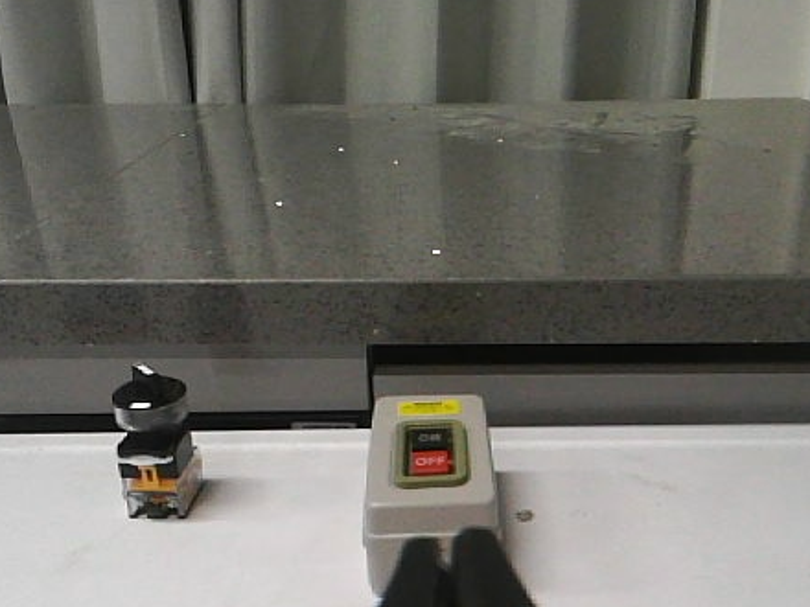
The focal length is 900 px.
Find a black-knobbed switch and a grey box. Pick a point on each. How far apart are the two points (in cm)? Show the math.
Black-knobbed switch: pixel (159, 446), depth ≈ 43.5 cm
Grey box: pixel (429, 492), depth ≈ 38.7 cm
Difference across the image ≈ 13.1 cm
Depth difference = 43.5 − 38.7 = 4.8 cm
Distance = √(difference across the image² + depth difference²) = √(13.1² + 4.8²) = 14.0 cm
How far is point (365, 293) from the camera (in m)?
0.495
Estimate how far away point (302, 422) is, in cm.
54.5
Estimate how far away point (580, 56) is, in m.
1.041
